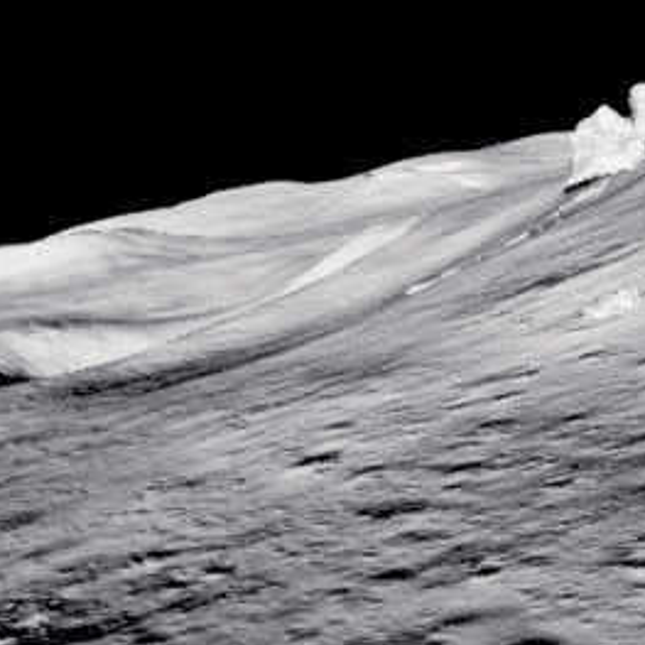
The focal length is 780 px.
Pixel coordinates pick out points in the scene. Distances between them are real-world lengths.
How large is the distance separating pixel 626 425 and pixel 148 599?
35.9ft

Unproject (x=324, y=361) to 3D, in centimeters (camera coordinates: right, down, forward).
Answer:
(26, 211, 3774)

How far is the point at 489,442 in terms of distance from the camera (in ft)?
61.1

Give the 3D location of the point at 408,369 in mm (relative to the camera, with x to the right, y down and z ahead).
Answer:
(3291, 1900, 29453)

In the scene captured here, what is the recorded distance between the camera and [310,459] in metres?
22.6

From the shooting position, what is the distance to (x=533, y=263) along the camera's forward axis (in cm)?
3882

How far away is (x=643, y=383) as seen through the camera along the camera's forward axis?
60.9 ft

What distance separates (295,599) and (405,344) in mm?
20897

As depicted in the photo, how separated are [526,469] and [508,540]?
319 centimetres

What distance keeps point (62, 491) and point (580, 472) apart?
20.3 metres

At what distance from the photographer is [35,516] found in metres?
26.4

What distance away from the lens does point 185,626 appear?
14166 mm

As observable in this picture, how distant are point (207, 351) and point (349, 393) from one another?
50067 mm

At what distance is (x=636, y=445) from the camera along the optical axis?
15342mm

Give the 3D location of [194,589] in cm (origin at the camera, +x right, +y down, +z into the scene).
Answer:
(-261, 554, 1578)

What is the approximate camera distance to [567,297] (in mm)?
30017

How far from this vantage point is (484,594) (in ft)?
38.3
